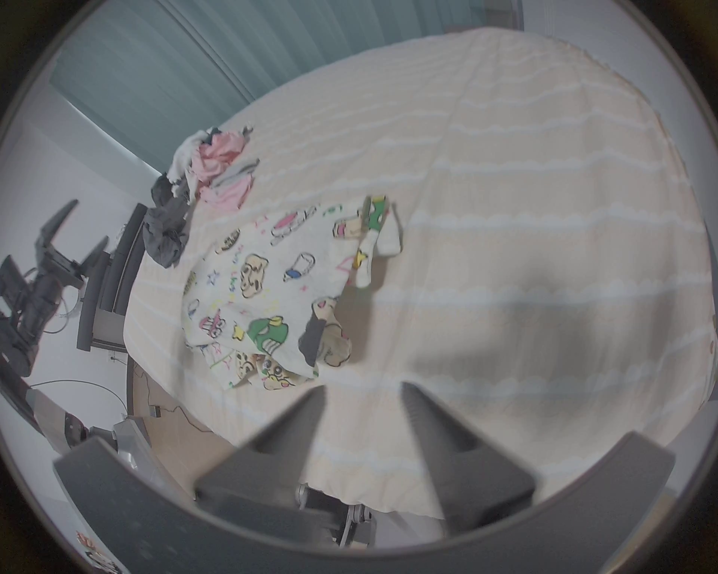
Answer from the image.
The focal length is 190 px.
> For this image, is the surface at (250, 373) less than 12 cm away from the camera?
No.
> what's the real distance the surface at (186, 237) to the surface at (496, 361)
67.5 cm.
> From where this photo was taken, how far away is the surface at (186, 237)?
40.9 cm.
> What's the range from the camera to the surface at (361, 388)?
16.5 cm.
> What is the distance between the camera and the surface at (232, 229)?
32.2 cm.
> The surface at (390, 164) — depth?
23.2 cm.
